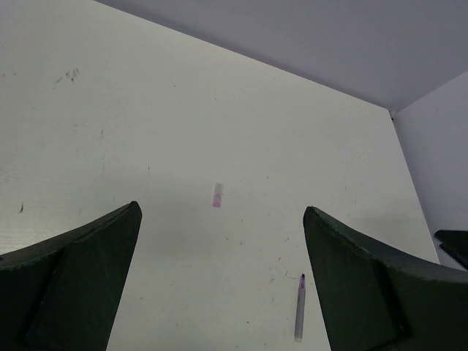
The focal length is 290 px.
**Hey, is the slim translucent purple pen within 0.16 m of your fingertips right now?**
No

